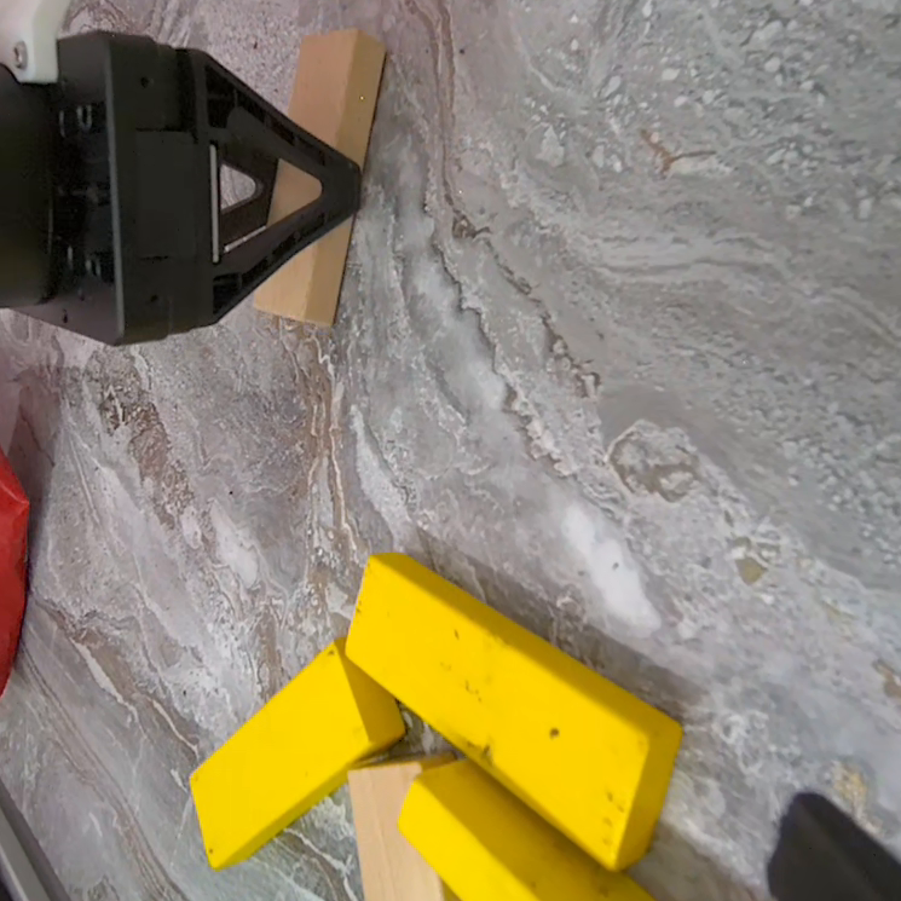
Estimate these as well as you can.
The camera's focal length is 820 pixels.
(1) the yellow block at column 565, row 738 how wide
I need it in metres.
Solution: 0.033 m.
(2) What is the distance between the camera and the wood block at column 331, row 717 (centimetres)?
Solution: 23.5 cm.
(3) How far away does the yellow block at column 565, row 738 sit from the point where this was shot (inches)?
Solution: 7.1 in.
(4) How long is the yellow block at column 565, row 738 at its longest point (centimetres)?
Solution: 9.0 cm.
